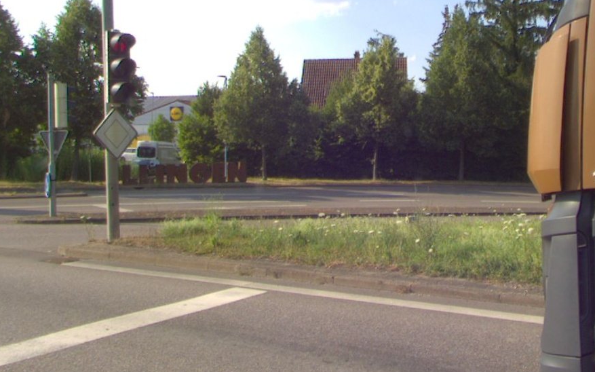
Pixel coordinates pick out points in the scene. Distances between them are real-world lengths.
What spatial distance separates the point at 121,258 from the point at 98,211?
11516 millimetres

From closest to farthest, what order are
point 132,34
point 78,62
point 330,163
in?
point 132,34 < point 78,62 < point 330,163

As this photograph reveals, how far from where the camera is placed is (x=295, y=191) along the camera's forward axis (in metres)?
32.6

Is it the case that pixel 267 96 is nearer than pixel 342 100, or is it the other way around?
pixel 267 96

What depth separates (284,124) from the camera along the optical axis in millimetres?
37398

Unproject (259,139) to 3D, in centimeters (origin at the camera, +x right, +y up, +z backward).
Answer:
(-211, 259, -3839)

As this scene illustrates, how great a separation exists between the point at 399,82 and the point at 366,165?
18.7 ft

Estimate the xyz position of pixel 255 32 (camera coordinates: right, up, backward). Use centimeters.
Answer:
(-229, 822, -3706)

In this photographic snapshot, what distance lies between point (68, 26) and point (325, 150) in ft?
55.2

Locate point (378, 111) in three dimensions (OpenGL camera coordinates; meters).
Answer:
(4.87, 4.25, -39.26)

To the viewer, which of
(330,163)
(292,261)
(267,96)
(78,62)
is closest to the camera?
(292,261)

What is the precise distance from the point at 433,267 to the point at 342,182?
32.6 meters

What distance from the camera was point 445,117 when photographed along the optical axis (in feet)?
126

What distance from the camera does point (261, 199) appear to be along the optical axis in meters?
27.6

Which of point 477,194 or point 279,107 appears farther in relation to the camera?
point 279,107

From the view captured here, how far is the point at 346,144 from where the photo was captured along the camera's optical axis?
4187cm

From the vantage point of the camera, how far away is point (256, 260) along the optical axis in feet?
29.6

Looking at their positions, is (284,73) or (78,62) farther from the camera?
(284,73)

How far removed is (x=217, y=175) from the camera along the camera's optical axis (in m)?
35.9

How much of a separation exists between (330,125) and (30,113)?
18.5 metres

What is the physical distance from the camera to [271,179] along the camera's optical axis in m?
38.5

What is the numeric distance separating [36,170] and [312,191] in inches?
656

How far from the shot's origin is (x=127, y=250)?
33.9 ft
